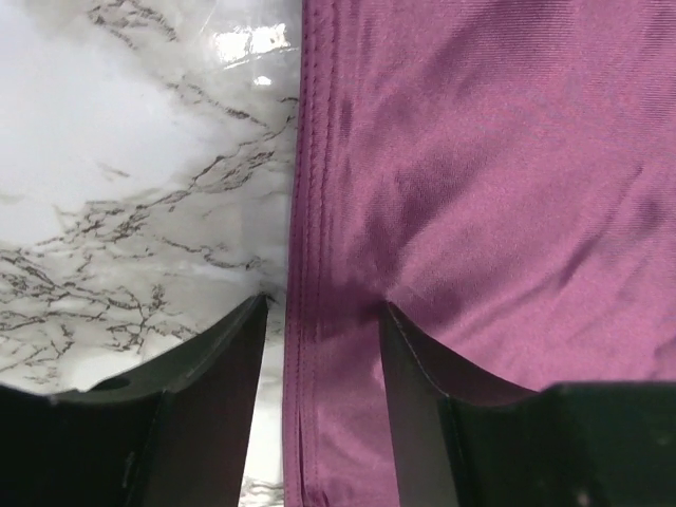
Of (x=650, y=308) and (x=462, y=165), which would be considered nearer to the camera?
(x=462, y=165)

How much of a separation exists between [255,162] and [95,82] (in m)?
0.049

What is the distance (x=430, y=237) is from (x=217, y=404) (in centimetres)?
8.5

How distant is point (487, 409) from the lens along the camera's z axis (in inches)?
1.68

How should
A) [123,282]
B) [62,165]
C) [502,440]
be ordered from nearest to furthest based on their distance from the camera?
[502,440]
[62,165]
[123,282]

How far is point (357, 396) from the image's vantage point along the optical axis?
17.3cm

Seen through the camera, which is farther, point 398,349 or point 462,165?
point 462,165

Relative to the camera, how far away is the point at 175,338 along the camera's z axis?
159 millimetres

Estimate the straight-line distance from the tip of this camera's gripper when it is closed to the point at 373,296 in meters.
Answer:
0.019

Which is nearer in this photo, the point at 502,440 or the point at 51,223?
the point at 502,440

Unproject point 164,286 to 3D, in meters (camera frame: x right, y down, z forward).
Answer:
(-0.064, 0.010, 0.148)

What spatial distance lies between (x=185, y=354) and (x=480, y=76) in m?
0.107

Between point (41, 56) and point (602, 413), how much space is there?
14.6 centimetres

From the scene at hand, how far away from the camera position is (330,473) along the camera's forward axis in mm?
200

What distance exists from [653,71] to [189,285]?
15.9 cm

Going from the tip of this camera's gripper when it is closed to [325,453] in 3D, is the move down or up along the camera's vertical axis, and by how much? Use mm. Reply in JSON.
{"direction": "down", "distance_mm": 72}

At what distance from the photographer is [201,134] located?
0.402 ft

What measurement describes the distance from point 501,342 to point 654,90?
0.096 metres

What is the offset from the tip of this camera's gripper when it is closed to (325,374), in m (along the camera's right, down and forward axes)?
(0.000, 0.028, 0.017)

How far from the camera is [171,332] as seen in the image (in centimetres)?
15.8

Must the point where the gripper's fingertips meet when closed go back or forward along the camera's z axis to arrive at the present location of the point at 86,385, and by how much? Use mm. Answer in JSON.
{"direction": "forward", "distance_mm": 21}

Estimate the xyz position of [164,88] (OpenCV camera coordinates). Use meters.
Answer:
(-0.050, -0.048, 0.116)

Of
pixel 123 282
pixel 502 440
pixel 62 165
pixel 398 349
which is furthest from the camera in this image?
pixel 123 282

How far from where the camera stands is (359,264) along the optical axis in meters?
0.143

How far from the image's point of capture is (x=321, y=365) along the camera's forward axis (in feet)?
0.538

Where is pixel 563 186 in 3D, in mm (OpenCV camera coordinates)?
(71, -23, 131)

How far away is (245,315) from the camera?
0.407ft
